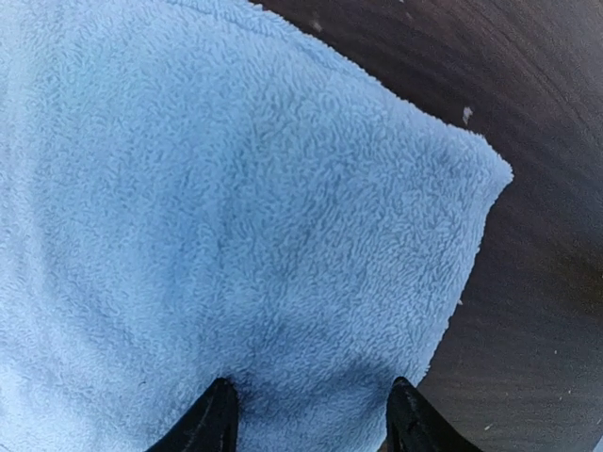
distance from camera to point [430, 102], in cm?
10 cm from the camera.
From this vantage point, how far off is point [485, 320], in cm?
11 cm.
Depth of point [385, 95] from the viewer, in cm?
Maybe 9 cm.
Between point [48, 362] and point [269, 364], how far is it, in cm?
My estimate is 7 cm.
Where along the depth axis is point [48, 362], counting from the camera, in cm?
Looks like 7 cm.
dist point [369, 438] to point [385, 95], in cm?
Roughly 11 cm.
